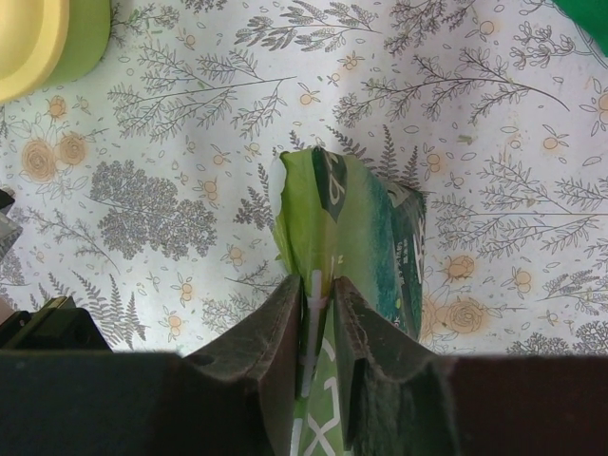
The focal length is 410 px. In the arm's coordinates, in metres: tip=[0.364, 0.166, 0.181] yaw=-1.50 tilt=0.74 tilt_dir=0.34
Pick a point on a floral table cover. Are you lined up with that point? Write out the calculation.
Floral table cover: at (456, 89)
Where the gripper would land, going straight down: (317, 283)
Error right in the picture: about 0.057 m
Error up in the picture: about 0.093 m
Picture right, in the arm's axes = (cos(yaw), sin(yaw)) = (cos(-1.50), sin(-1.50)) = (0.071, -0.997)
Picture up, in the arm's axes = (-sin(yaw), cos(yaw)) = (0.997, 0.071)
Move = error right * picture right + error up * picture up = 0.057 * (0.071, -0.997) + 0.093 * (0.997, 0.071) = (0.097, -0.050) m
New position = tip + move = (0.364, 0.166) + (0.097, -0.050) = (0.461, 0.116) m
Distance to move = sqrt(0.097^2 + (-0.050)^2) = 0.109 m
Lined up (within 0.02 m)? 0.109 >= 0.02, so no
